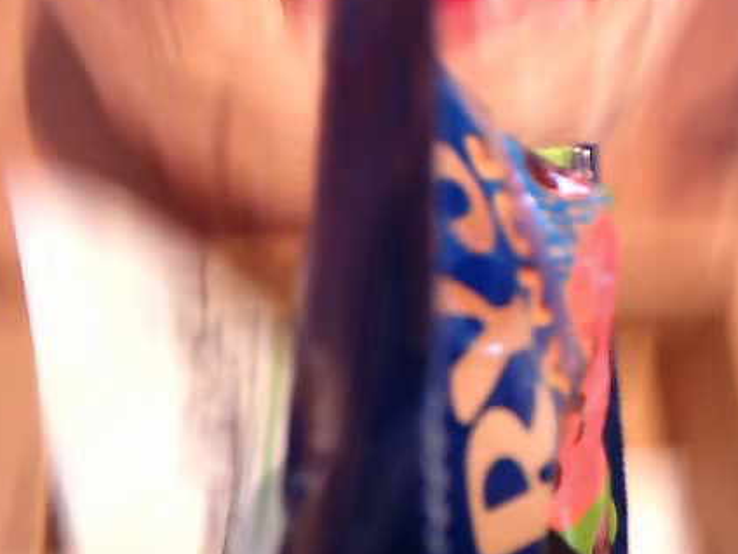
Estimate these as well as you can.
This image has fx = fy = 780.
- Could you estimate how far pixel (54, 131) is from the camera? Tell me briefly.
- It's roughly 30.8 centimeters from the lens.
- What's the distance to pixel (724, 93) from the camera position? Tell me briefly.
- Maybe 31.8 centimeters.
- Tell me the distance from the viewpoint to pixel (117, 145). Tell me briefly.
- It's roughly 30.4 centimeters from the lens.
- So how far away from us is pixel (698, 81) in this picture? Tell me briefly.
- About 31.9 centimeters.
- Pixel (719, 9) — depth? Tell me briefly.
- Somewhere near 32.8 centimeters.
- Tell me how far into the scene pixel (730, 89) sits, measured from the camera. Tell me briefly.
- About 31.8 centimeters.
